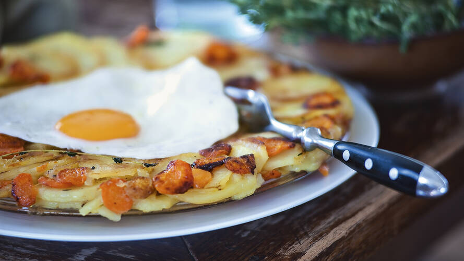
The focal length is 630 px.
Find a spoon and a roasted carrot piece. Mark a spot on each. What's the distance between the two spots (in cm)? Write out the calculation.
Spoon: pixel (345, 151), depth ≈ 35.3 cm
Roasted carrot piece: pixel (66, 178), depth ≈ 35.1 cm
Gap across the image ≈ 15.6 cm
Depth gap = 35.3 − 35.1 = 0.2 cm
Straight-line distance = √(gap across the image² + depth gap²) = √(15.6² + 0.2²) = 15.6 cm
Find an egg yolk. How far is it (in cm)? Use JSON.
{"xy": [98, 125], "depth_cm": 41.1}
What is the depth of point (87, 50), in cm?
53.5
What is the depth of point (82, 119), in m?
0.416
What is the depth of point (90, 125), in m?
0.410
